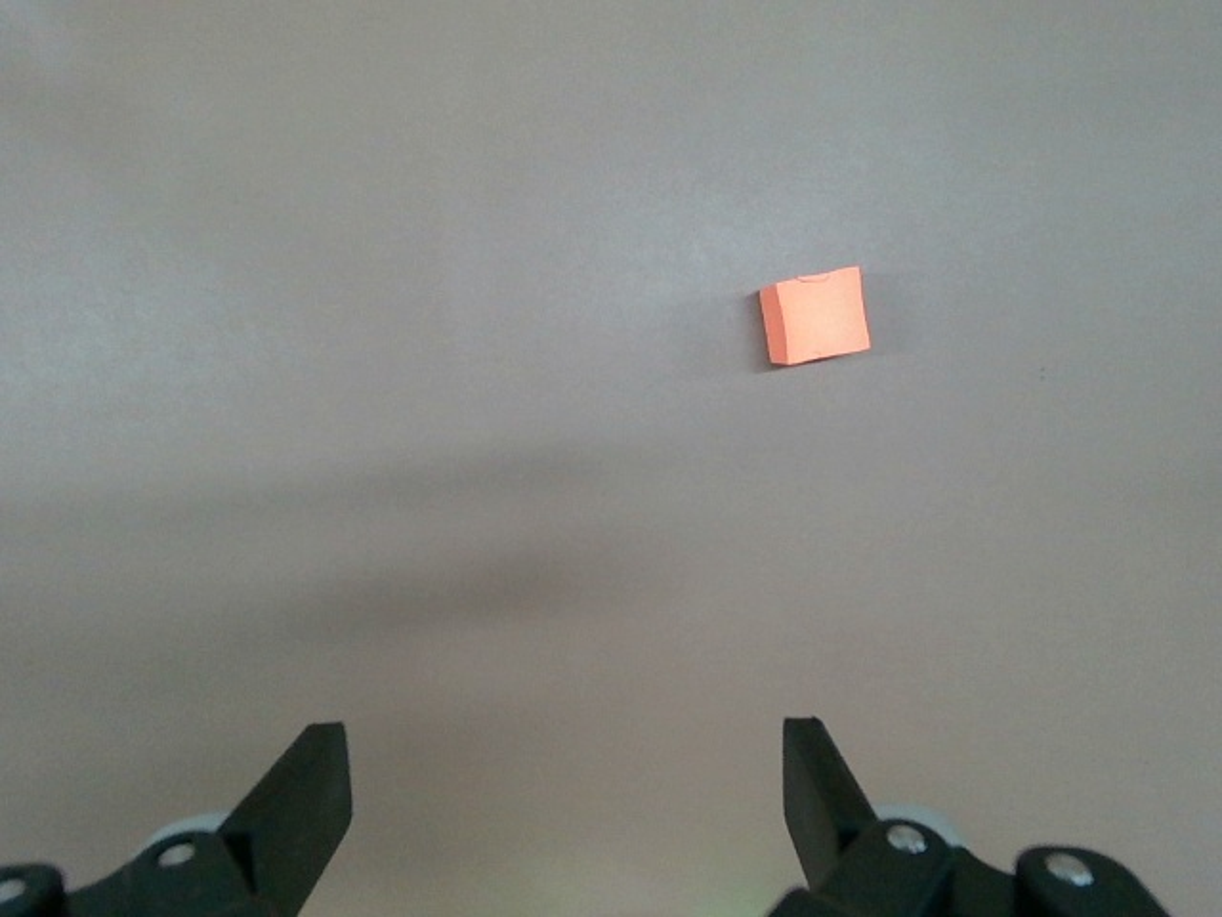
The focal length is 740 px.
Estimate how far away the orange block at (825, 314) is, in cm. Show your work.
Physical size ≈ 7.2 cm
Opposite edges: (765, 326), (863, 307)
Size in the image = sqrt((863 - 765)^2 + (326 - 307)^2) = 100 px
Depth = focal length * physical size / size in the image = 740 * 7.2 / 100 = 53.3 cm
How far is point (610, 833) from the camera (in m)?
0.649
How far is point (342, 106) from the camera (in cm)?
56.9
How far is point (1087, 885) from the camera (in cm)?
9.2
